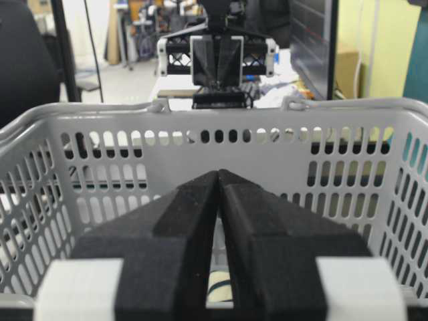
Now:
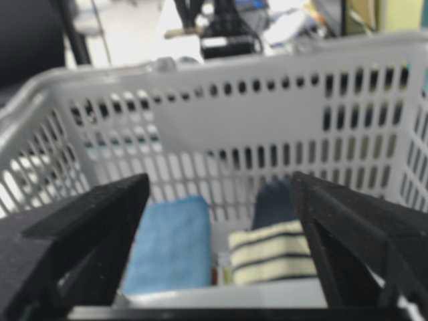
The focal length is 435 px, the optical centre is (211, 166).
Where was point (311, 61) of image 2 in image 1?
[300, 117]
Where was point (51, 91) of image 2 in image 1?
[45, 121]
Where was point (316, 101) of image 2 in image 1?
[302, 156]
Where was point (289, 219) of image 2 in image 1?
hidden
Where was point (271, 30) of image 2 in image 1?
[261, 100]
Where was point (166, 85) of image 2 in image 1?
[160, 127]
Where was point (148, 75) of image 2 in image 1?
[143, 115]
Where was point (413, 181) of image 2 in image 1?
[393, 239]
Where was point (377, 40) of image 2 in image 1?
[362, 102]
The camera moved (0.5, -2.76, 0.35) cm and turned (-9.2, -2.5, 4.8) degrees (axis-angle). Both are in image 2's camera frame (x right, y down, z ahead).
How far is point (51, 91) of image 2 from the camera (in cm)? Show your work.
In image 1: (45, 121)
Lens distortion: small
Corrected for the turn = (45, 121) rotated by (9.2, 2.5, -4.8) degrees = (56, 64)
Disparity in y = 64 - 91 = -27 px
Pixels from centre = 64 - 166 = -102 px
Depth = (focal length · move down - pixels from centre · move ahead) / disparity = (435 · (-2.76) - (-102) · 0.35) / (-27) = (-1200.6 - (-35.7)) / (-27) = -1164.9 / (-27) = 43.1 cm
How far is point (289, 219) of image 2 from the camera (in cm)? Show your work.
In image 1: hidden, so can't triangulate
Depth ≈ 41.4 cm
